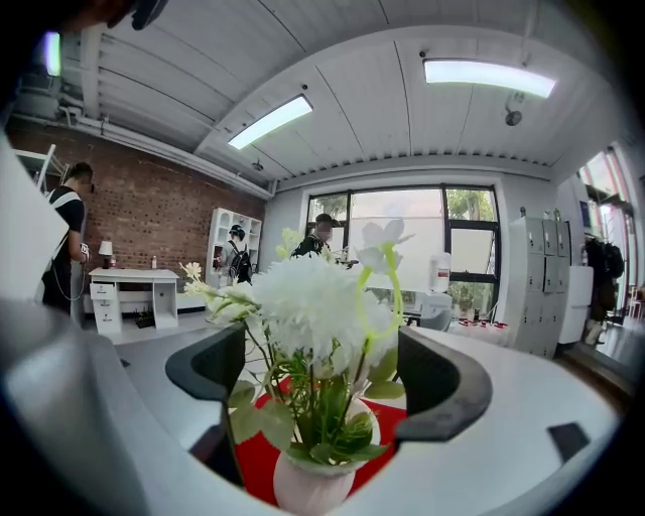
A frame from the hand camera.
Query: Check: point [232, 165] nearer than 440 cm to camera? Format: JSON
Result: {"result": true}
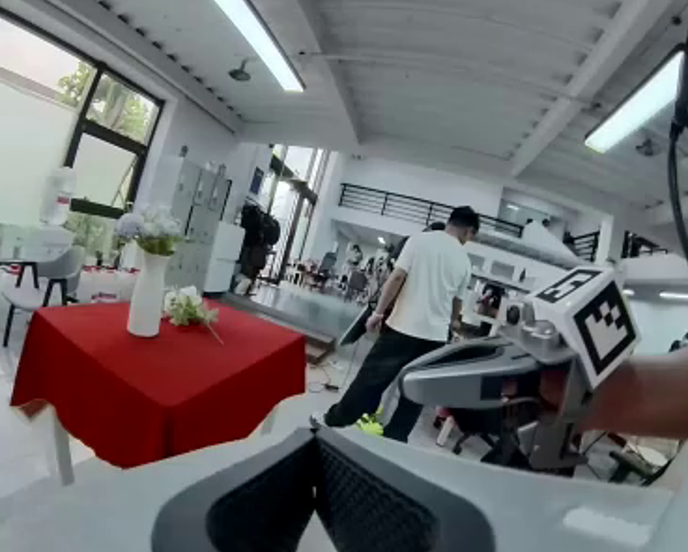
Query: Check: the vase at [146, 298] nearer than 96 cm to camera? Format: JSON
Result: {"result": true}
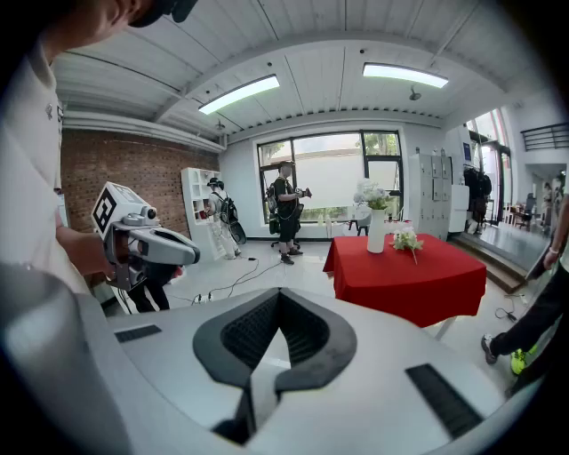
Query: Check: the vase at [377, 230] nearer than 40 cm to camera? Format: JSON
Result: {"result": false}
